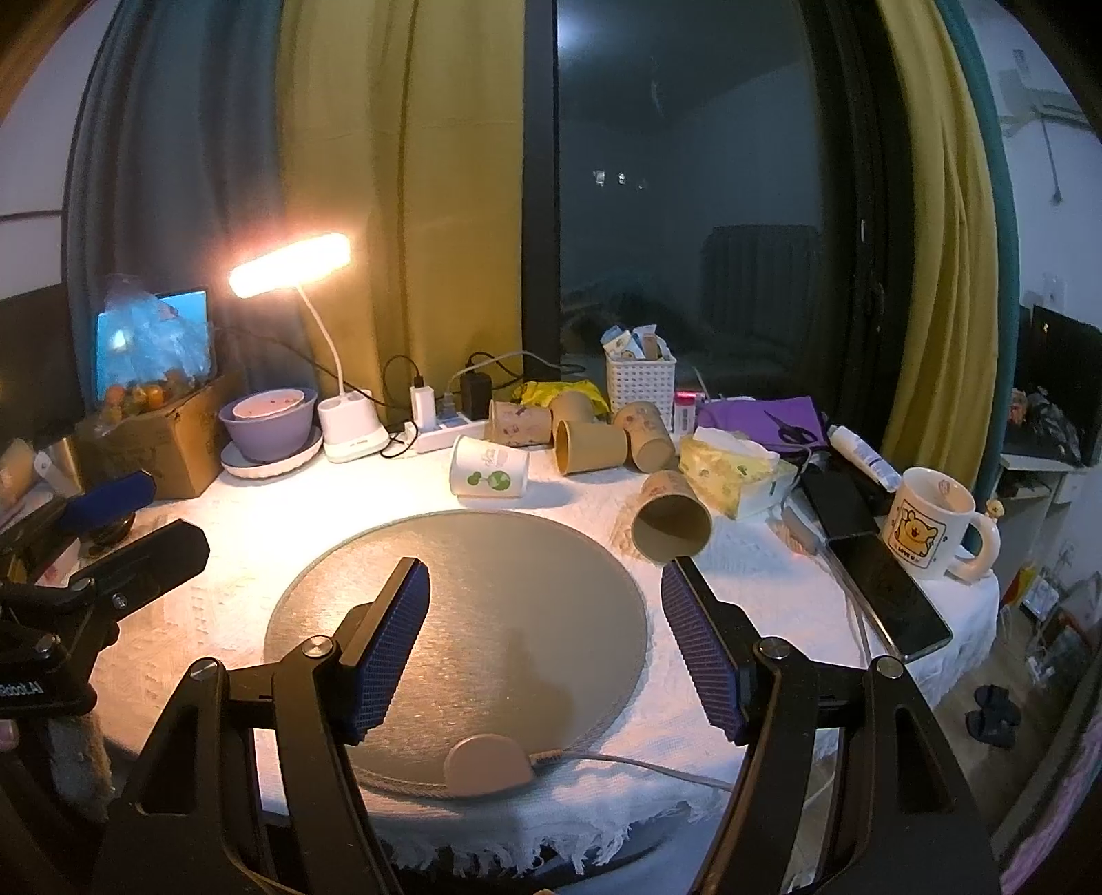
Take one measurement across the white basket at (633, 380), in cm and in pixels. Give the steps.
Physical size ≈ 10.2 cm
Edges: (608, 394), (673, 394)
Size in pixels = 673 - 608 = 65 px
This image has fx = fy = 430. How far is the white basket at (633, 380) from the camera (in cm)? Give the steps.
Depth = focal length · physical size / size in pixels = 430 · 10.2 / 65 = 67.5 cm
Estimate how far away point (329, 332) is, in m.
0.571
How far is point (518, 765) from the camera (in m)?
0.194
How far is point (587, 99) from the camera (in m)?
0.573
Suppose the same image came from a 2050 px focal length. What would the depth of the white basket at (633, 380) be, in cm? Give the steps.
Depth = focal length · physical size / size in pixels = 2050 · 10.2 / 65 = 321.7 cm
